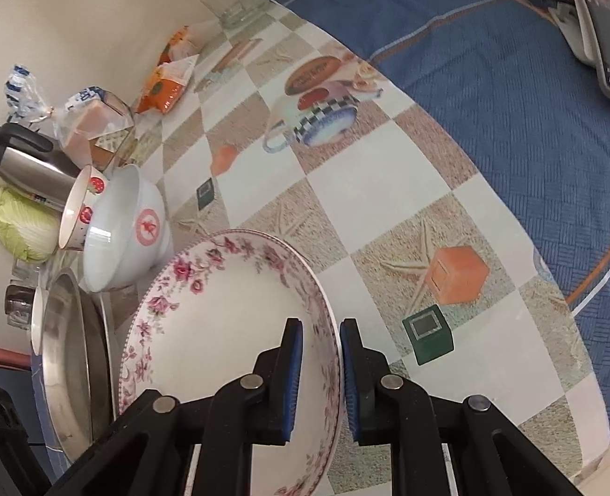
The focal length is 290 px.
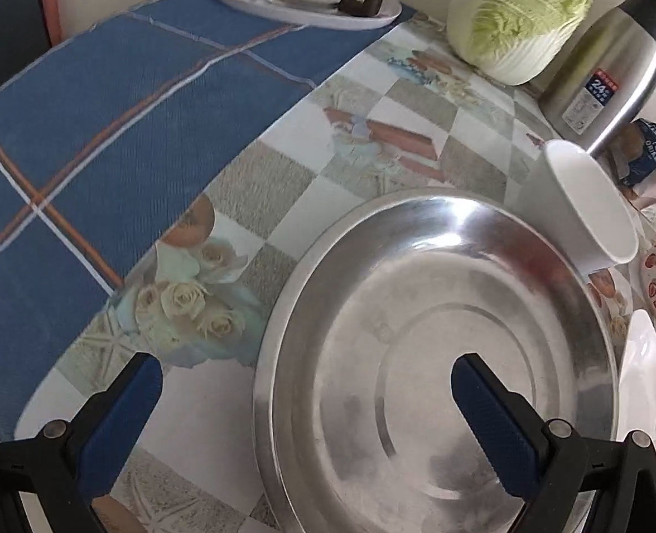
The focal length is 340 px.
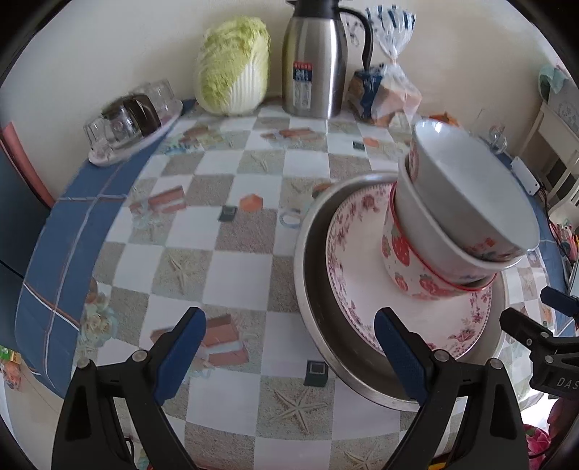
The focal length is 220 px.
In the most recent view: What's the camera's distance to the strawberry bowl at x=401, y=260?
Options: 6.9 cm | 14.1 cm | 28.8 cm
14.1 cm

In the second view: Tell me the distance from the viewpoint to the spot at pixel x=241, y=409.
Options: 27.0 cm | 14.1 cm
14.1 cm

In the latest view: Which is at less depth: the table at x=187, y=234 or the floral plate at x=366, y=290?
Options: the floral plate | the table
the floral plate

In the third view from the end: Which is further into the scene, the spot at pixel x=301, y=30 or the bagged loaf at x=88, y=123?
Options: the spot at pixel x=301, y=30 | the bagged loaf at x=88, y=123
the bagged loaf at x=88, y=123

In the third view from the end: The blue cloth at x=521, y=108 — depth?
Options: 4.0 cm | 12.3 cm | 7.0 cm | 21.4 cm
12.3 cm

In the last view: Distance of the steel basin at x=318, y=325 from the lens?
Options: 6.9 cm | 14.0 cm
14.0 cm

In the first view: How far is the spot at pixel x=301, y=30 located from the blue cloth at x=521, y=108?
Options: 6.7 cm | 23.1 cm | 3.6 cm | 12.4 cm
23.1 cm

